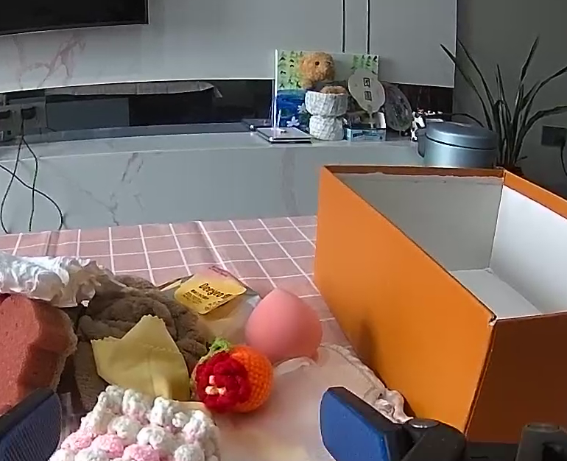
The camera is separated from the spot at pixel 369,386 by 351 millimeters.
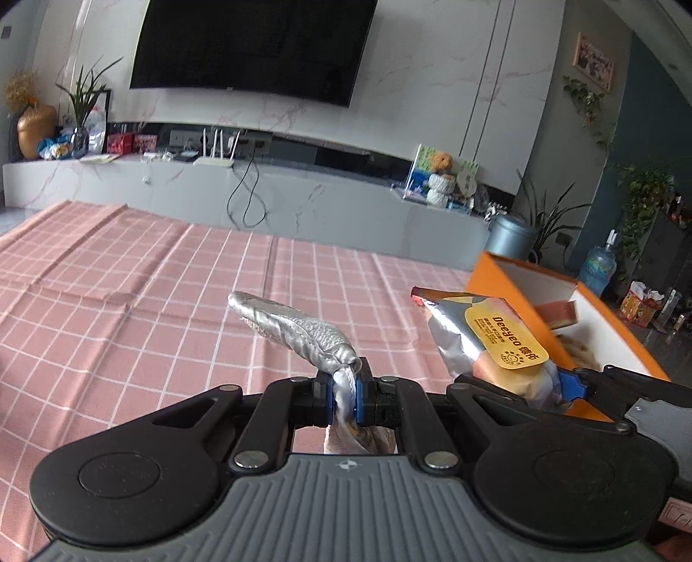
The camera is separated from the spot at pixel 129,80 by 1203 millimeters.
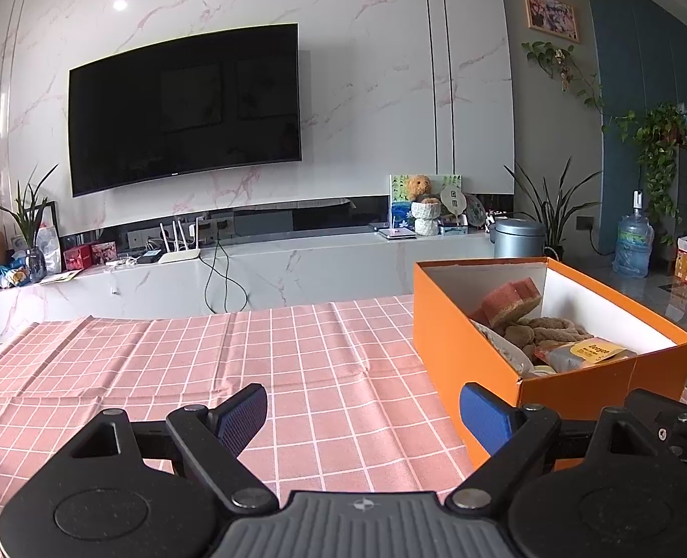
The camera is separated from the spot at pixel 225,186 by 1700 millimeters.
